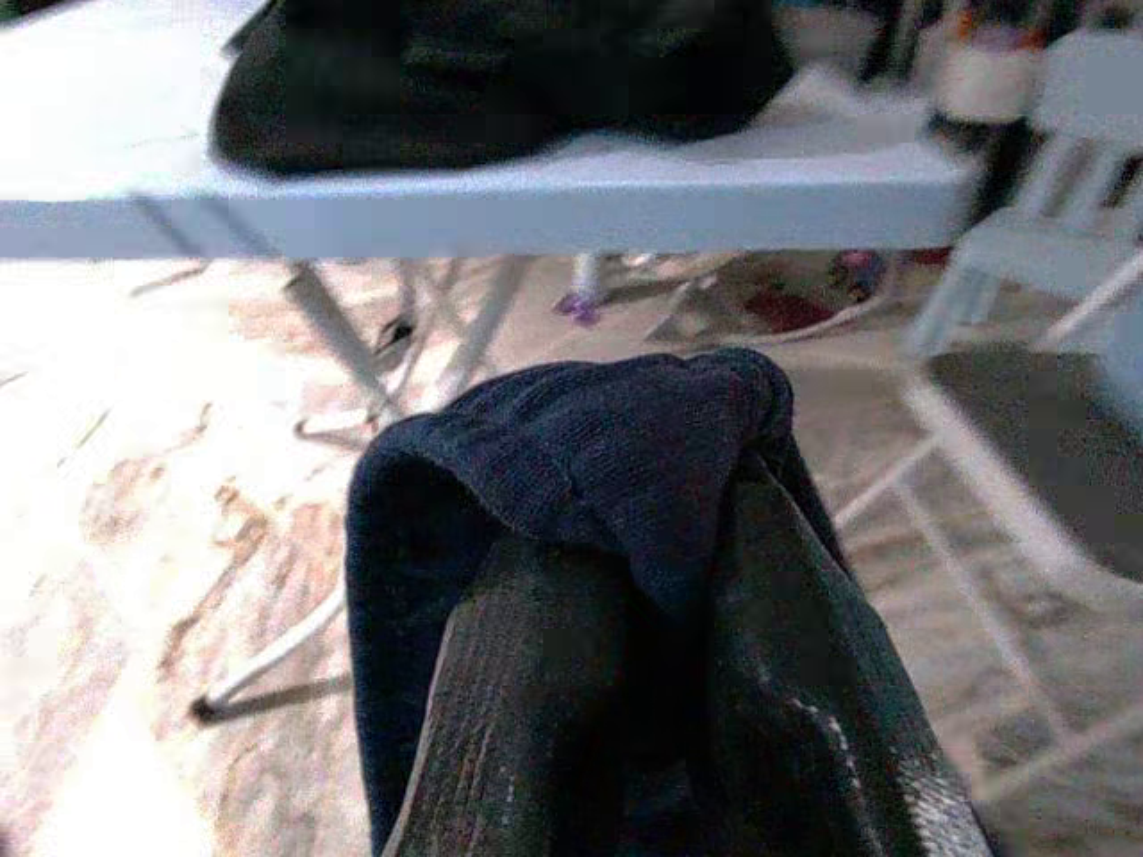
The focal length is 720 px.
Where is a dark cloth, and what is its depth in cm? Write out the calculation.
Position in the image: (347, 84)
Opposite edges: (225, 86), (781, 86)
Size in pixels = 781 − 225 = 556 px
True size ≈ 33.4 cm
Depth = focal length × true size / size in pixels = 720 × 33.4 / 556 = 43.3 cm
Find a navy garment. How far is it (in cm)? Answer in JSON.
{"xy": [613, 456], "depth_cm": 6.3}
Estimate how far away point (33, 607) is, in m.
1.050
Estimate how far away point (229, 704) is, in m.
0.938
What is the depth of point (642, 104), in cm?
44.3
